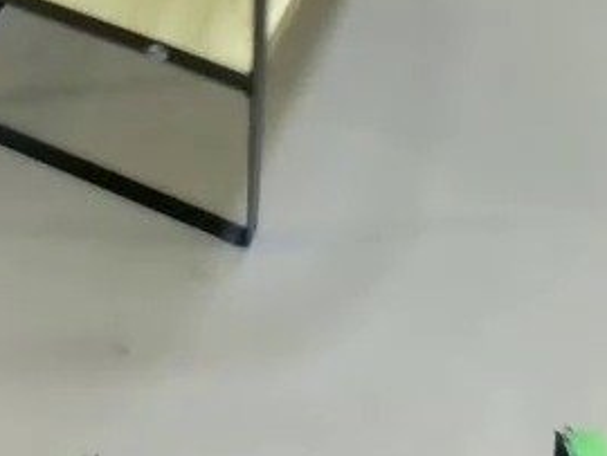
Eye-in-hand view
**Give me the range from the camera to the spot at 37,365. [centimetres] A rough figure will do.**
~39 cm

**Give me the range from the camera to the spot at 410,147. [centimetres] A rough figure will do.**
~45 cm

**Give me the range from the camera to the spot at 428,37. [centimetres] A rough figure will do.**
~48 cm

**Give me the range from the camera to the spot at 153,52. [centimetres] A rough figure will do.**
~29 cm

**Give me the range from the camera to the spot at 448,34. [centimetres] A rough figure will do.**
~49 cm

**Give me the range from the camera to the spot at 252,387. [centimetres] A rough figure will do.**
~40 cm

